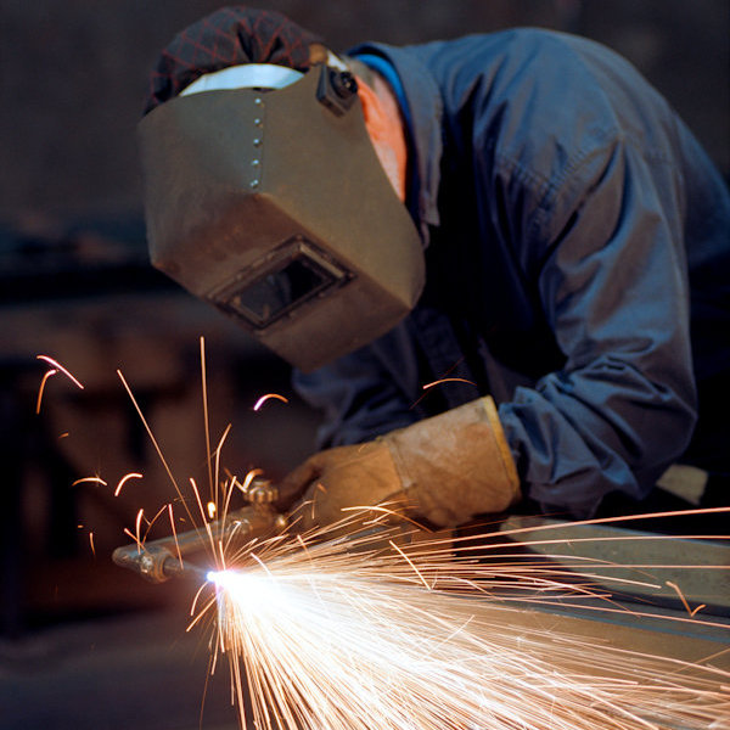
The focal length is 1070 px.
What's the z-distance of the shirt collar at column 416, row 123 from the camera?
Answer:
The depth is 49.2 inches.
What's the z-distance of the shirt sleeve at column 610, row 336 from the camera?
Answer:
The depth is 45.6 inches.
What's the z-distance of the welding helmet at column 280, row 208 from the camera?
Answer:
The depth is 42.2 inches.
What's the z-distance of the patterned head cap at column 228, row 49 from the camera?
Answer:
The depth is 45.1 inches.
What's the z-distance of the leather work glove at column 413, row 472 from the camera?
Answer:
The depth is 44.2 inches.
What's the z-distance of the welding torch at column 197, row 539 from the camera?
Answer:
The depth is 40.9 inches.
